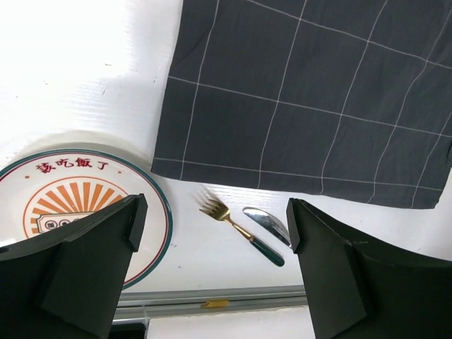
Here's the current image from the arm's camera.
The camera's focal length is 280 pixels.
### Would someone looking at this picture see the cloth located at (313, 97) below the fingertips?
No.

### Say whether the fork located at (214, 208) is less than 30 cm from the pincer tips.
Yes.

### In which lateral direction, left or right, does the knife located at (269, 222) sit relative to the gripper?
Right.

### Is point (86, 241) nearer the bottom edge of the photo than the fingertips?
Yes.

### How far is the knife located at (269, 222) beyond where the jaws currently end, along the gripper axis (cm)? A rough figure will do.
12 cm.

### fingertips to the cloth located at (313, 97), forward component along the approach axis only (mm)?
204 mm.

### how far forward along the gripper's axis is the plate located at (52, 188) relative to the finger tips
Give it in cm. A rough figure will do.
9 cm.

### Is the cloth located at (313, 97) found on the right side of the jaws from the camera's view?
Yes.

